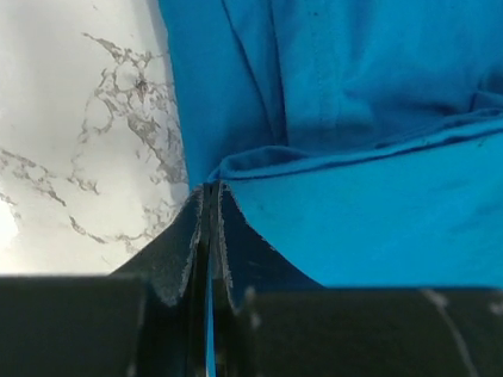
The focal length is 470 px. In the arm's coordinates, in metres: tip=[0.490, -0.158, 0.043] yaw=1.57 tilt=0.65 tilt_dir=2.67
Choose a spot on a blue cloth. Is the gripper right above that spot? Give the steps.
Blue cloth: at (377, 11)
Going straight down, the gripper lands at: (189, 170)
Gap right in the image ≈ 0.064 m
Gap up in the image ≈ 0.055 m
Image right, in the arm's axes = (cos(yaw), sin(yaw)) = (cos(1.57), sin(1.57)) = (0.001, 1.000)
Image up, in the arm's axes = (-sin(yaw), cos(yaw)) = (-1.000, 0.001)
Move = gap right · image right + gap up · image up = 0.064 · (0.001, 1.000) + 0.055 · (-1.000, 0.001) = (-0.055, 0.064) m
Goal = tip + move = (0.490, -0.158) + (-0.055, 0.064) = (0.435, -0.094) m
Length of the move = √((-0.055)² + 0.064²) = 0.084 m
Lined up (within 0.02 m)? 0.084 ≥ 0.02, so no
